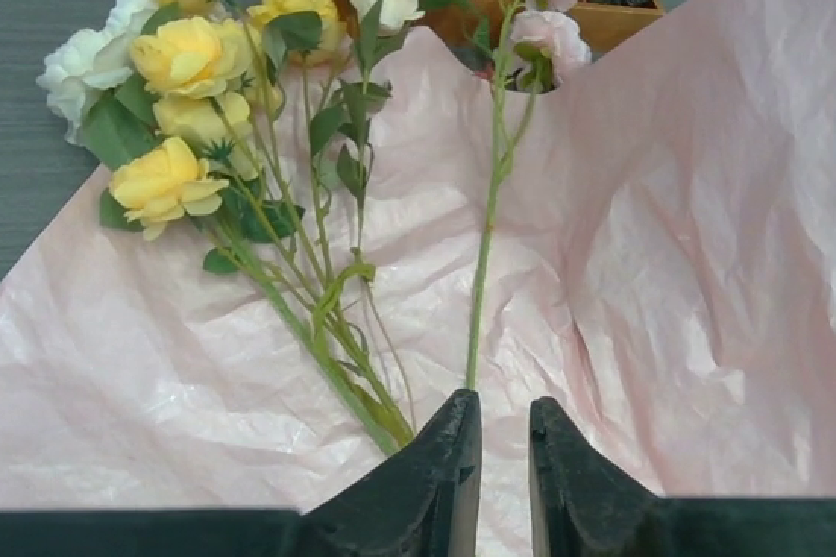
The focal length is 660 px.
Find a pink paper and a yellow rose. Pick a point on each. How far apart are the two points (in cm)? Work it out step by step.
Pink paper: pixel (125, 390), depth ≈ 34.9 cm
Yellow rose: pixel (164, 190), depth ≈ 35.5 cm
Difference across the image ≈ 11.0 cm
Depth difference = 35.5 - 34.9 = 0.6 cm
Distance = √(difference across the image² + depth difference²) = √(11.0² + 0.6²) = 11.0 cm
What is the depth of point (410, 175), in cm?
48.1
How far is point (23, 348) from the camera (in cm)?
32.6
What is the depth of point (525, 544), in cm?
39.6
